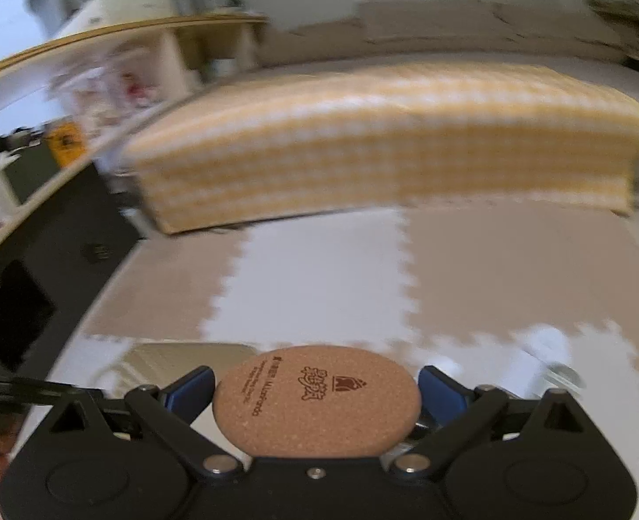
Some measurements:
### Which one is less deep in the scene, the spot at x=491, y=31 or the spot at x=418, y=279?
the spot at x=418, y=279

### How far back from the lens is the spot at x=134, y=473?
44 millimetres

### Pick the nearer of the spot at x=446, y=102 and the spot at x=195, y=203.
the spot at x=446, y=102

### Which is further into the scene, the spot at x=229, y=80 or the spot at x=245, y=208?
the spot at x=229, y=80

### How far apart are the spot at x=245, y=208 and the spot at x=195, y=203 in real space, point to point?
109 millimetres

